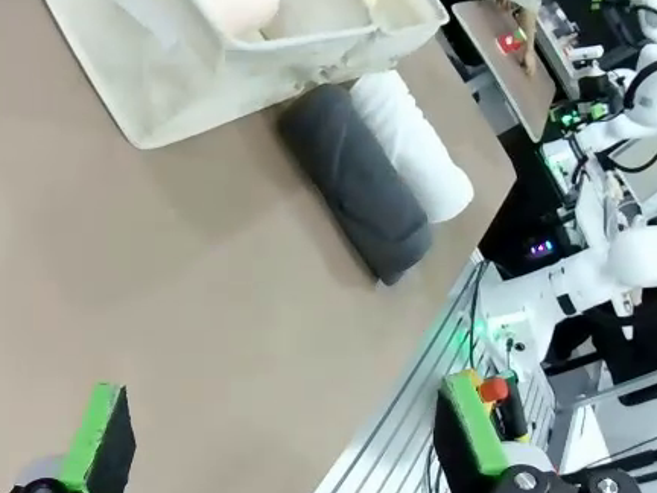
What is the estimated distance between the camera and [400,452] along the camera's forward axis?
75.9 cm

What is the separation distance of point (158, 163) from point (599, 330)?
2401 millimetres

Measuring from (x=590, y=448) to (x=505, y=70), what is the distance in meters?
1.423

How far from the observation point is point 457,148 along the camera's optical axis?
0.943 m

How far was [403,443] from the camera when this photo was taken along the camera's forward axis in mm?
770

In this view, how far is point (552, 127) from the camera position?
2136 millimetres

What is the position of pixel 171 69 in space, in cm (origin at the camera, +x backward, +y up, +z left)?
(-38.8, 13.4, 11.7)

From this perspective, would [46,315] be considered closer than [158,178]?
Yes

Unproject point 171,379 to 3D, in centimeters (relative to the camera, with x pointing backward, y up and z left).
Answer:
(-37.3, -9.5, 11.1)

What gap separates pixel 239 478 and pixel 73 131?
29.4cm

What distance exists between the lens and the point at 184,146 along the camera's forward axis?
471 mm

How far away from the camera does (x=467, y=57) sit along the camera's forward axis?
285.1 cm

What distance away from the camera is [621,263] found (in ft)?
2.927

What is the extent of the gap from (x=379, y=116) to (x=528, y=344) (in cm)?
63.0

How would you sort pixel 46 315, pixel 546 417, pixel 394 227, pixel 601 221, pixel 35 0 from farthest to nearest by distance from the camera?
pixel 601 221
pixel 546 417
pixel 394 227
pixel 35 0
pixel 46 315

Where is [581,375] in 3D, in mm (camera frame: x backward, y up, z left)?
(-2681, -677, -1357)

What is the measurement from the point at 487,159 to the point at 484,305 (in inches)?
11.55

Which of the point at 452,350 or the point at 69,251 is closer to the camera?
the point at 69,251

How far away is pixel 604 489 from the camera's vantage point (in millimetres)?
91

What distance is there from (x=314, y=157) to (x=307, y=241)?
88 millimetres

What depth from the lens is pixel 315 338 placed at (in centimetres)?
49.9

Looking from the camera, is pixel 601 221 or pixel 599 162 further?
pixel 599 162

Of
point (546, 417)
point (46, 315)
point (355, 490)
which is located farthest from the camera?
point (546, 417)
